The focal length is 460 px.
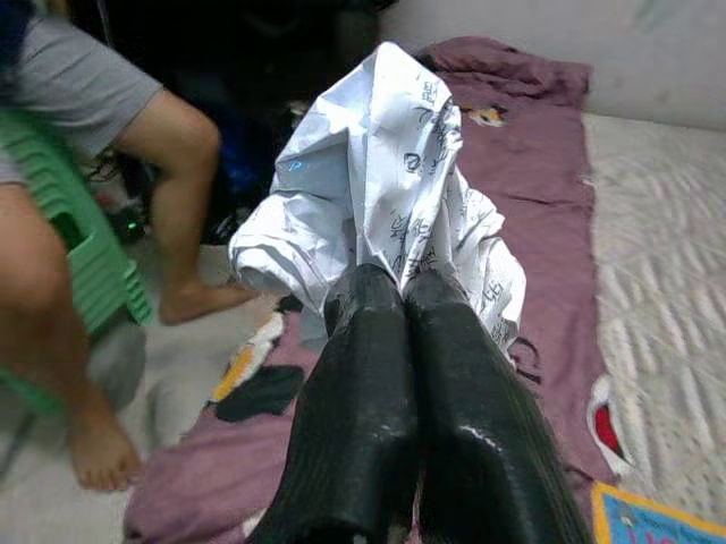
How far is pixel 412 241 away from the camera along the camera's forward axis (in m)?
0.100

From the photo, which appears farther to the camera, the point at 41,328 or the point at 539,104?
the point at 539,104

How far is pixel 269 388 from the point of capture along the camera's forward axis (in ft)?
1.558

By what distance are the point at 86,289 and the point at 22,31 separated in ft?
1.393

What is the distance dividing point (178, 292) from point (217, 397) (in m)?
0.575

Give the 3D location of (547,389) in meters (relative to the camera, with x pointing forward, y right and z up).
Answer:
(0.496, 0.200, -0.131)

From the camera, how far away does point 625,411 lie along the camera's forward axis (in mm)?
512

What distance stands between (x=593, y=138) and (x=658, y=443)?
0.815 meters

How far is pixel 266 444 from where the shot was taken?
0.407 meters

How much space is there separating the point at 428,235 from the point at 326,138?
0.035 m

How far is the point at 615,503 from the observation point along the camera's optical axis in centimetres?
40.6

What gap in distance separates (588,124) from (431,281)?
126.6 centimetres

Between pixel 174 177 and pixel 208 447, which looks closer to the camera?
pixel 208 447

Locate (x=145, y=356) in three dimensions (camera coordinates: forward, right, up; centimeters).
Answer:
(101.4, -47.7, -19.5)

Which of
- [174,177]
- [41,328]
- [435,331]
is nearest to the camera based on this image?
[435,331]

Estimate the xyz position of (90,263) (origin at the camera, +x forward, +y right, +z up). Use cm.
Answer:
(85.0, -50.3, 0.9)

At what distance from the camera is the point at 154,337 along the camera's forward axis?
3.466 feet

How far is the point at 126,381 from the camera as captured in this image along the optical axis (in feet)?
3.109

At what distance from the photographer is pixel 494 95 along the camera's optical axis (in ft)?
3.768

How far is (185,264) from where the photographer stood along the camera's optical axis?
97.1 centimetres

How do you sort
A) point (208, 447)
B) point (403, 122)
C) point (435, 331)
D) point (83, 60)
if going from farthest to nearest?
point (83, 60) > point (208, 447) > point (403, 122) > point (435, 331)

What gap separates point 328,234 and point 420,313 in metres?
0.051
